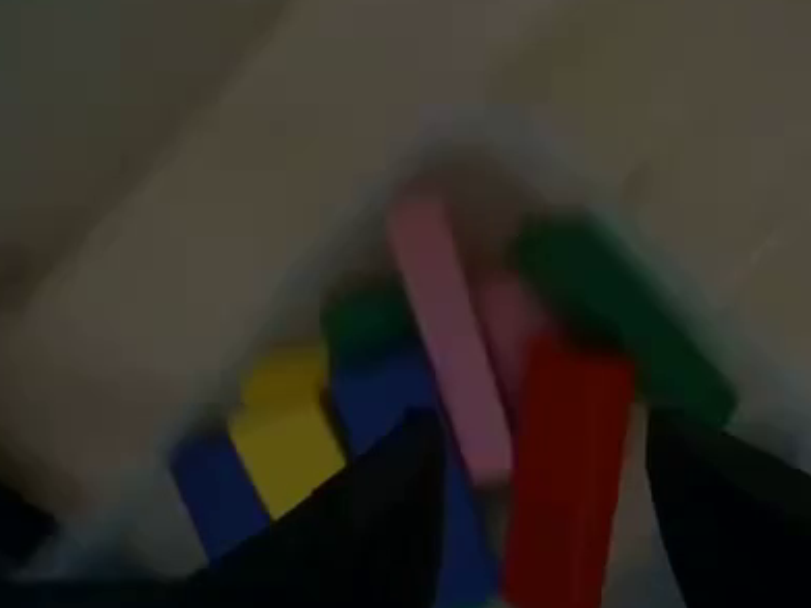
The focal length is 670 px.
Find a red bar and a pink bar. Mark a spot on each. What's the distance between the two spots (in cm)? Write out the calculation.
Red bar: pixel (561, 482), depth ≈ 15.9 cm
Pink bar: pixel (442, 333), depth ≈ 15.5 cm
Difference in the image plane ≈ 4.5 cm
Depth difference = 15.9 − 15.5 = 0.4 cm
Total distance = √(difference in the image plane² + depth difference²) = √(4.5² + 0.4²) = 4.5 cm
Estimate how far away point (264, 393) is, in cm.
17.4
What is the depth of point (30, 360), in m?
0.189
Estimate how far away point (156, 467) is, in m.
0.202
